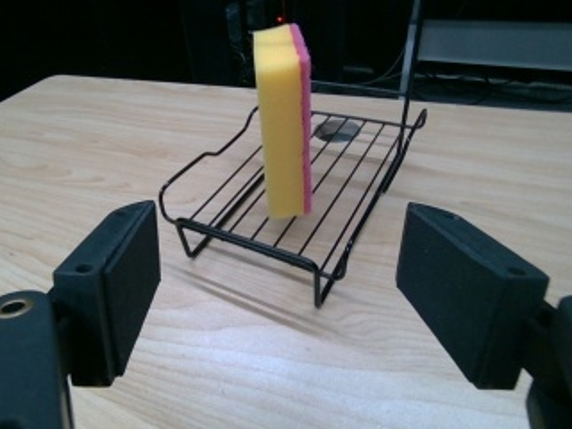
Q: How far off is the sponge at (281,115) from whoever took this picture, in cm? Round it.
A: 22 cm
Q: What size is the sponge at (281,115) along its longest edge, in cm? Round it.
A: 12 cm
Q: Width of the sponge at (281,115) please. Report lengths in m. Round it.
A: 0.03 m
